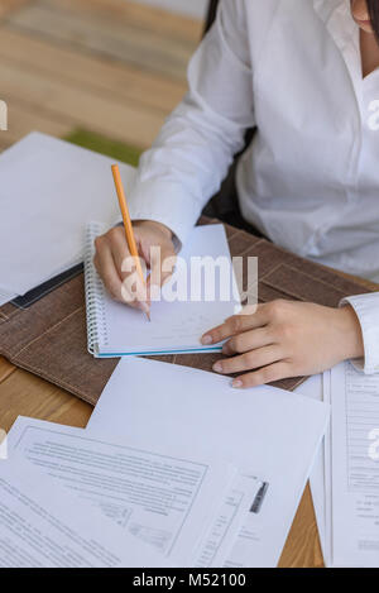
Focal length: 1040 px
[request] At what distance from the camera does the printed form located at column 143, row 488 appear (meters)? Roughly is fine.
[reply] Around 0.89 meters.
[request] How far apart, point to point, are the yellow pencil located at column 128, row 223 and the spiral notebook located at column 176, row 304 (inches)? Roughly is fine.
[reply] Around 4 inches.
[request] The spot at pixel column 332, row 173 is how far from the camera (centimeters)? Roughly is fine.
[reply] Around 117 centimeters.
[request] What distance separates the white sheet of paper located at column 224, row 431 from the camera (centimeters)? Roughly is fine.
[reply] Around 93 centimeters.
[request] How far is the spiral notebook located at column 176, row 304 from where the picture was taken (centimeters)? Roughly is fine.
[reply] Around 106 centimeters.
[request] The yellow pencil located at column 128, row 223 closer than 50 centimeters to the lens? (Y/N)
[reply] N.
